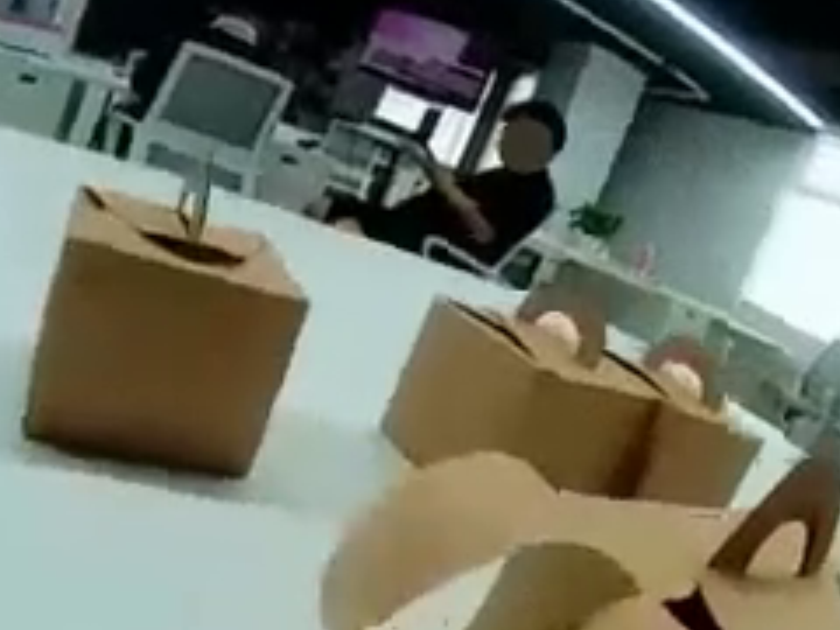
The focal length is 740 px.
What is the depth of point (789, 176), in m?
4.941
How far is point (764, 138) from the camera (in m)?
5.180
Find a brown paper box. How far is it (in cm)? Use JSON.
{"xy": [488, 386], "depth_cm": 35.3}
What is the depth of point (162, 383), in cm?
27.0
